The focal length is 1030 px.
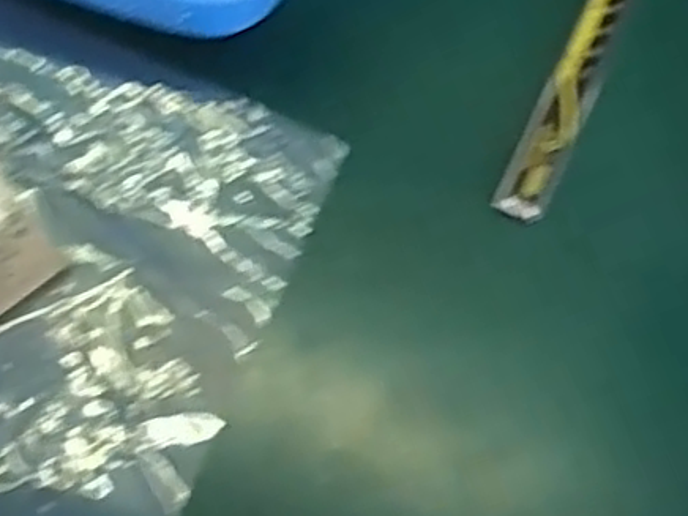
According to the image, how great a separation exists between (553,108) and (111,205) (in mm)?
170

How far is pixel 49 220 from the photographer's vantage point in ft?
1.198

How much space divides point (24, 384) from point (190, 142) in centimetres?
10.8

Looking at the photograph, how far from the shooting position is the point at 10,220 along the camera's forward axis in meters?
0.363

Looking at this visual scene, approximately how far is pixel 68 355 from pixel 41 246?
4.0cm

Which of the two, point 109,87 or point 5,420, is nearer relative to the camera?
point 5,420

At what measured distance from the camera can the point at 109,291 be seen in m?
0.362

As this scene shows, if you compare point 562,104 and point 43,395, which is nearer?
point 43,395

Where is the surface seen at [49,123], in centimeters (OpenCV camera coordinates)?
(-11.0, -5.0, 37.5)

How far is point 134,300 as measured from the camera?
1.189 feet

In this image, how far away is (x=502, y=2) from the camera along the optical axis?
0.432m

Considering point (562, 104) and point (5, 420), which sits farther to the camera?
point (562, 104)

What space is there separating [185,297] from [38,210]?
63 mm

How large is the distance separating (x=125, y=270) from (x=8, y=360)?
52 millimetres

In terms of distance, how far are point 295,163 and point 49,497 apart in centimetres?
14.9

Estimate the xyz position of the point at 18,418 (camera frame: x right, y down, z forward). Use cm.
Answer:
(-11.3, 5.6, 34.8)

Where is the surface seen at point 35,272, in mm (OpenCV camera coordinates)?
(-110, 5, 356)

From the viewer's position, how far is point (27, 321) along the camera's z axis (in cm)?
35.7

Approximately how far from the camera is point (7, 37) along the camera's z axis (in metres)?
0.381

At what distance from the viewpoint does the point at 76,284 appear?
0.360m

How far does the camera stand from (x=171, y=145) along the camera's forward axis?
38.1cm
